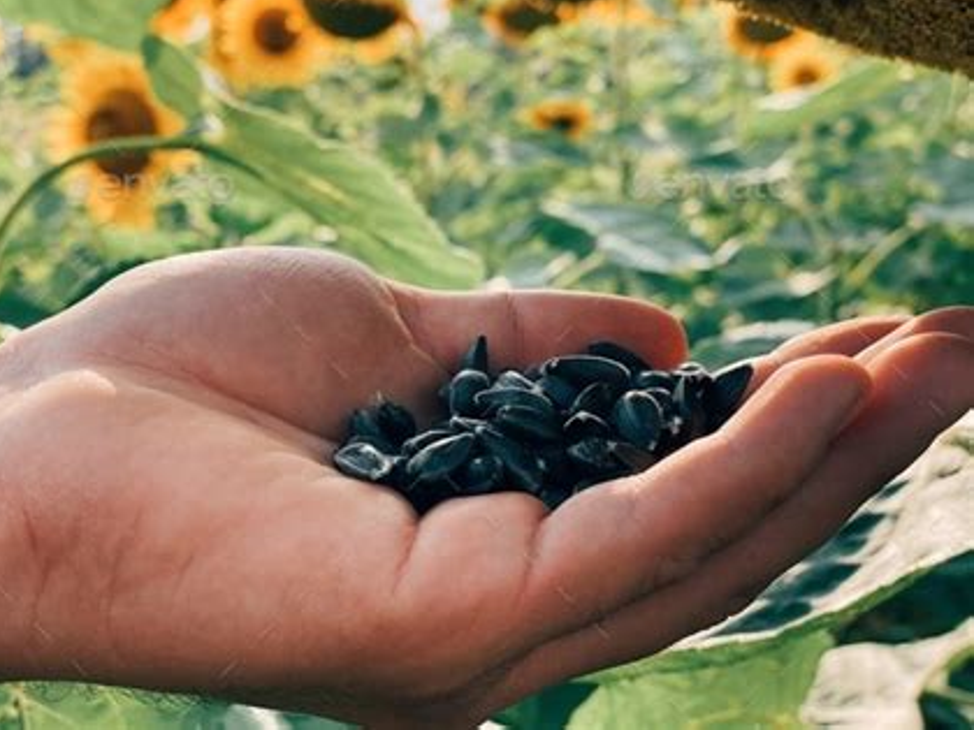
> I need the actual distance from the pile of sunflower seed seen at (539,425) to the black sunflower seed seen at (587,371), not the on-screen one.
roughly 0.024 meters
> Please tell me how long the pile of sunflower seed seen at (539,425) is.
About 0.058 meters, I think.
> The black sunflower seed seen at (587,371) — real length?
Around 0.013 meters, longest side.
